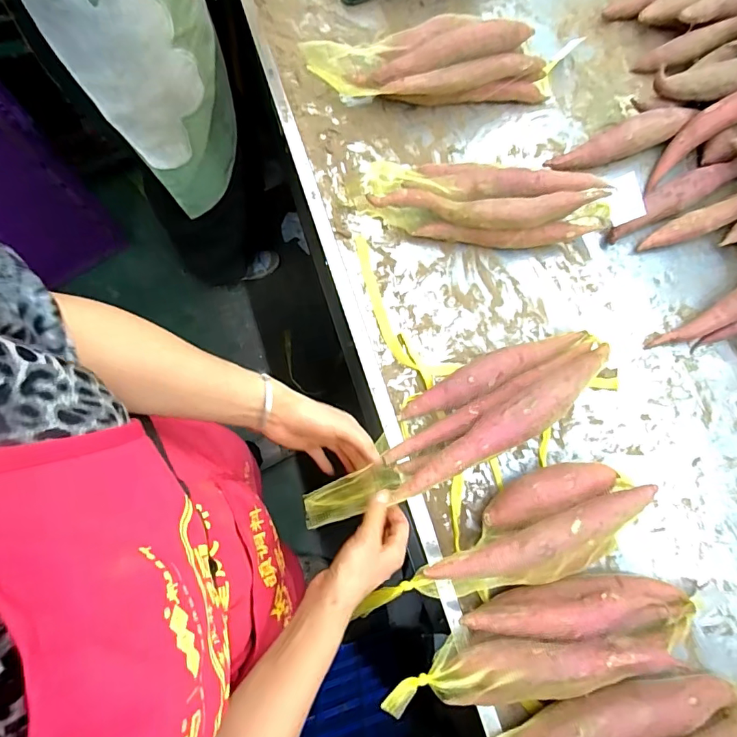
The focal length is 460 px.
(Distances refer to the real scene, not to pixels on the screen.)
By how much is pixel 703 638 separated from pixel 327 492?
1.640ft

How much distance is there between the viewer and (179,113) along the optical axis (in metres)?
0.704

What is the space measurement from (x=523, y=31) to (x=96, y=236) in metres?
1.188

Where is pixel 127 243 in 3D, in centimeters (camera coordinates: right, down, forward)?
(-71.8, -37.2, 137.1)

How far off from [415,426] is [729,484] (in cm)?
42.2

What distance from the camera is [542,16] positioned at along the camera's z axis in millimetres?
764

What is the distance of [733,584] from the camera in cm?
58.1

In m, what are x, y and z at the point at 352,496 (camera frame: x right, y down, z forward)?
(-0.018, 0.145, 0.522)

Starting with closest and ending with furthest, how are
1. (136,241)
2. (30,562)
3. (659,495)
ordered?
1. (30,562)
2. (659,495)
3. (136,241)

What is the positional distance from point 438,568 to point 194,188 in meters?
0.745

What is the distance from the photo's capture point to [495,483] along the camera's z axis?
593 mm

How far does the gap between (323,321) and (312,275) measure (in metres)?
0.151

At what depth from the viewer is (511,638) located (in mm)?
503

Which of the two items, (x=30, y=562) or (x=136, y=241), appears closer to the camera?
(x=30, y=562)

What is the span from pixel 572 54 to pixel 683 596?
2.625 feet

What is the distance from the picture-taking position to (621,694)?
1.645ft

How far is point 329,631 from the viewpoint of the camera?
1.345 ft

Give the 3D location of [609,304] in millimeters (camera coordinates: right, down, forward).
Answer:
(339, -90, 647)

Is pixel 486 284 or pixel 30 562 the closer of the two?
pixel 30 562

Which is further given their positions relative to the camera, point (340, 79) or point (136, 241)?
point (136, 241)

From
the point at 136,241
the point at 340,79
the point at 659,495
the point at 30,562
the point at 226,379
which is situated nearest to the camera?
the point at 30,562

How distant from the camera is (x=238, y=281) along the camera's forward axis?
1.420m

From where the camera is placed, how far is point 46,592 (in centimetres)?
18.1
